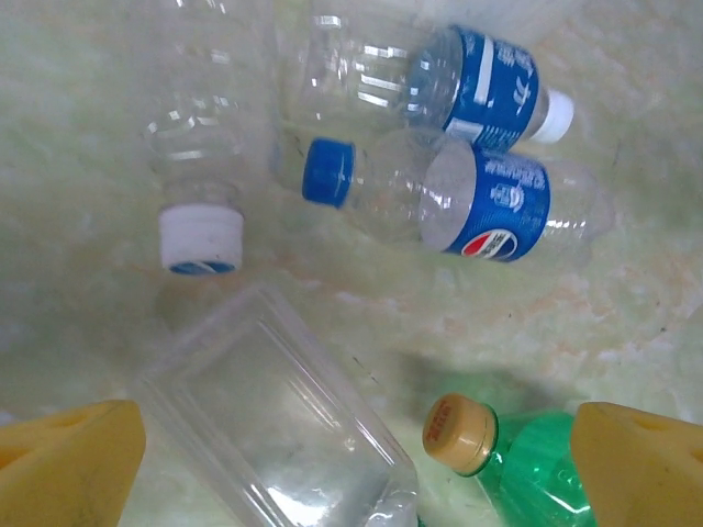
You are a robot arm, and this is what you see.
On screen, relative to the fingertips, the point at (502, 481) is lower.
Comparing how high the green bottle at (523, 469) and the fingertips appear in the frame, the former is lower.
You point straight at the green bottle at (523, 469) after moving 0.07 m to the right and 0.09 m down.
